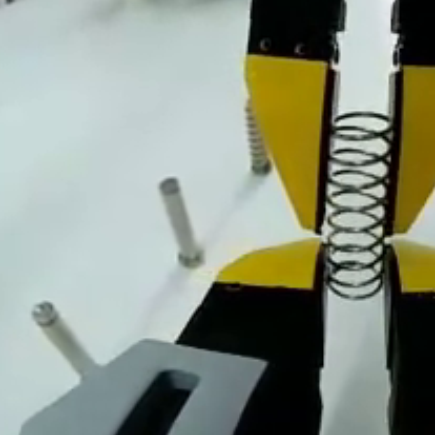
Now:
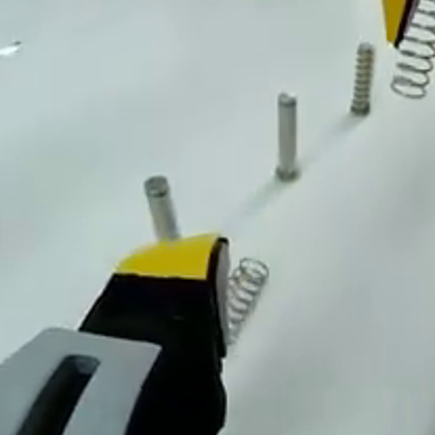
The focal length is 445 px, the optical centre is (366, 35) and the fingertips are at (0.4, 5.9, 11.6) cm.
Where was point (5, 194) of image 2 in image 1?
out of view
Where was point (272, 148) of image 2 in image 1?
[170, 233]
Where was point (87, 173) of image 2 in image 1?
[3, 279]
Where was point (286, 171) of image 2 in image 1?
[188, 255]
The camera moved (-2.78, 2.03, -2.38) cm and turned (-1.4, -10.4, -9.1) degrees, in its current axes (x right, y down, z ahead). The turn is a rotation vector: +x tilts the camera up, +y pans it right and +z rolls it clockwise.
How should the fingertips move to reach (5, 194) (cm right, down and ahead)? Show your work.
Match in image 1: out of view, so can't triangulate
Depth ≈ 20.0 cm
Right of the camera ≈ -23.0 cm
Down from the camera ≈ 10.1 cm
From the fingertips = (right, down, depth) - fingertips = (-23.0, 10.1, 20.0) - (0.4, 5.9, 11.6) = (-23.4, 4.2, 8.4) cm
Is that point where the fingertips would close? no
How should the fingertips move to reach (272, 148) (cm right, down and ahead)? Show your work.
Match in image 1: (170, 233)
Lens distortion: too large to triangulate
Depth ≈ 29.9 cm
Right of the camera ≈ -6.6 cm
Down from the camera ≈ 7.8 cm
From the fingertips = (right, down, depth) - fingertips = (-6.6, 7.8, 29.9) - (0.4, 5.9, 11.6) = (-7.0, 1.9, 18.3) cm
Is that point where the fingertips would close? no
